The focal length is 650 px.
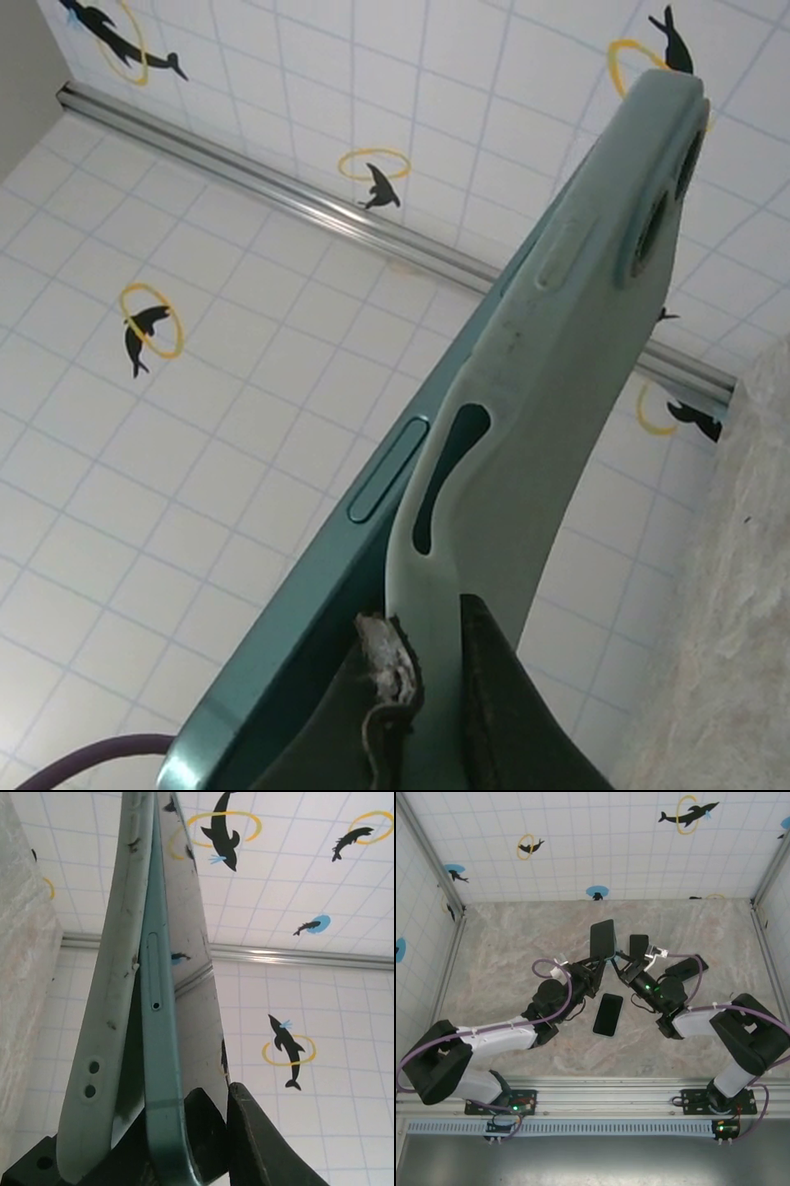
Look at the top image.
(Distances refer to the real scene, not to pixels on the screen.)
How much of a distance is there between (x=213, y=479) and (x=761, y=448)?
568mm

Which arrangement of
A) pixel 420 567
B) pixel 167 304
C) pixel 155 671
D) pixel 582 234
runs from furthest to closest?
pixel 167 304
pixel 155 671
pixel 582 234
pixel 420 567

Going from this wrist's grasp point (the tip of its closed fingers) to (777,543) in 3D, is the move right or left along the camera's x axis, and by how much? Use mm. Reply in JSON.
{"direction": "right", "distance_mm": 295}

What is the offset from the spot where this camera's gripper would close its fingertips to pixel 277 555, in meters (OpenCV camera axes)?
(-0.133, 0.140, 0.611)

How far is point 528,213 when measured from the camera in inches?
27.43

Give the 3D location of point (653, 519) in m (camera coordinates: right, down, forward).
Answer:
(0.302, 0.145, 0.737)

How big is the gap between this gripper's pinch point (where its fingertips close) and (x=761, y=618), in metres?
0.476

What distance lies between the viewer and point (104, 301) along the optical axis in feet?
2.608

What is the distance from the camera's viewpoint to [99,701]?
648 millimetres

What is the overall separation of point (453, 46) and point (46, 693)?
72.9 centimetres

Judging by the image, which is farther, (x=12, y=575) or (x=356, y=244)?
(x=356, y=244)

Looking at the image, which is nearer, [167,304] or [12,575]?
[12,575]

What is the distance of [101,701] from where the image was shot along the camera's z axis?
2.127ft

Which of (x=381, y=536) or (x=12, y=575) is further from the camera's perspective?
(x=12, y=575)

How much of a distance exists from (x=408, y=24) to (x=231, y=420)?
1.484 ft

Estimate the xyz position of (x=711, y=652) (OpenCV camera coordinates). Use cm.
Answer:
(25.8, 21.0, 51.1)

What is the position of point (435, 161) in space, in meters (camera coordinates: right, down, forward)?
(0.044, -0.252, 0.696)

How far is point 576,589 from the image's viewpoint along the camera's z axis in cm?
70.4

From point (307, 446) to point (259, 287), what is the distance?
8.53 inches

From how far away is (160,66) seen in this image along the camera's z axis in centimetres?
77.2

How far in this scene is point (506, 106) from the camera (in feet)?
1.931

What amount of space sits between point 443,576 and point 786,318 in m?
0.703

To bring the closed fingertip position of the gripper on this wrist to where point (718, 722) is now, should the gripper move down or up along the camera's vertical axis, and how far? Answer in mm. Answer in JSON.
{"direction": "down", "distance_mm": 205}

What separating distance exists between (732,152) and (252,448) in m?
0.562

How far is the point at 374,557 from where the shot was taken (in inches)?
3.43

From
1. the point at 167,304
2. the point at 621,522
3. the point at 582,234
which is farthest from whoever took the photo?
the point at 167,304

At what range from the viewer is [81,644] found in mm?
665
